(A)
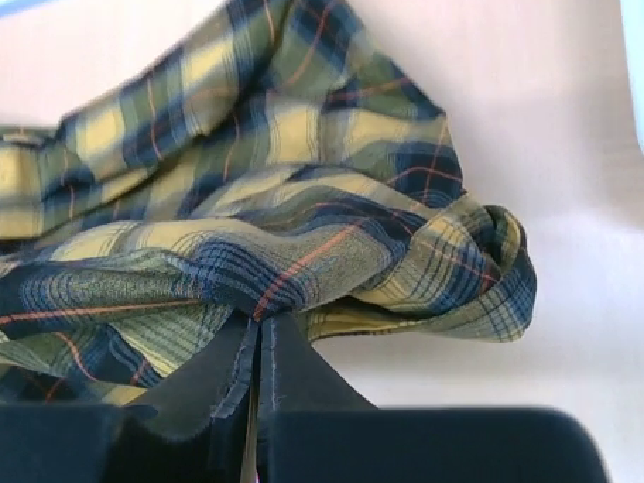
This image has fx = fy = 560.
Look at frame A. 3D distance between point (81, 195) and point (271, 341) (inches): 19
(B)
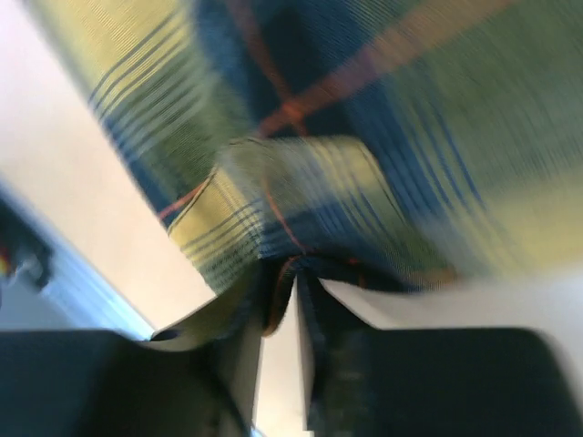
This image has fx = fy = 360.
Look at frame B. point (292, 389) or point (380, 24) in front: point (380, 24)
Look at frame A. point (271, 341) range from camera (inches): 4
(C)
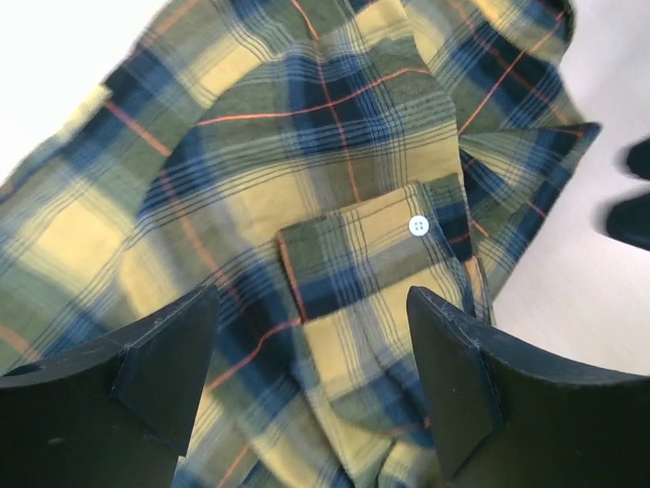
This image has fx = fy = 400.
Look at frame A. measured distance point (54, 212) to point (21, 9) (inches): 12
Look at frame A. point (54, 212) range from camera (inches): 21
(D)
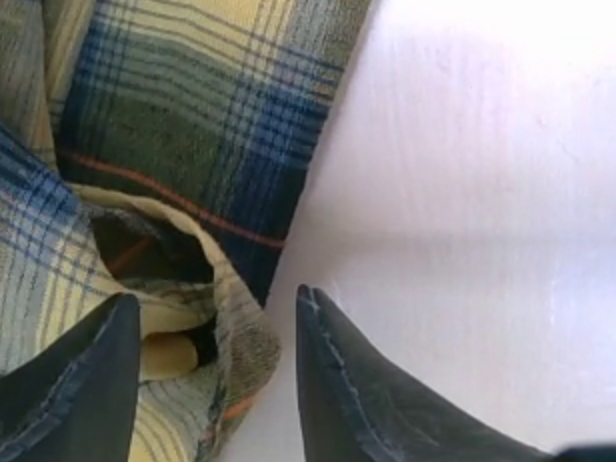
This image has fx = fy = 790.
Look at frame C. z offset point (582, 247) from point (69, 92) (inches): 3
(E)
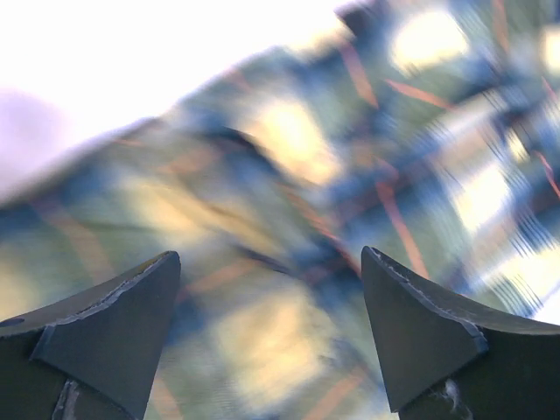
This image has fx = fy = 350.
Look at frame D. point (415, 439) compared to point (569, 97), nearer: point (415, 439)
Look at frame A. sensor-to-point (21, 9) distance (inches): 26
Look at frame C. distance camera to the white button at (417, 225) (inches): 10
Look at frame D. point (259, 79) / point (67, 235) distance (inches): 3
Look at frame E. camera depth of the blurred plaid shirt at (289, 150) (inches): 9
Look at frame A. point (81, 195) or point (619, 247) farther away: point (81, 195)
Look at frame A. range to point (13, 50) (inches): 26
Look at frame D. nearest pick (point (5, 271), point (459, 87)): point (5, 271)
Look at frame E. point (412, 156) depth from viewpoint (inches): 9
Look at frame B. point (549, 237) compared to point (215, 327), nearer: point (215, 327)
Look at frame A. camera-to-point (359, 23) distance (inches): 18
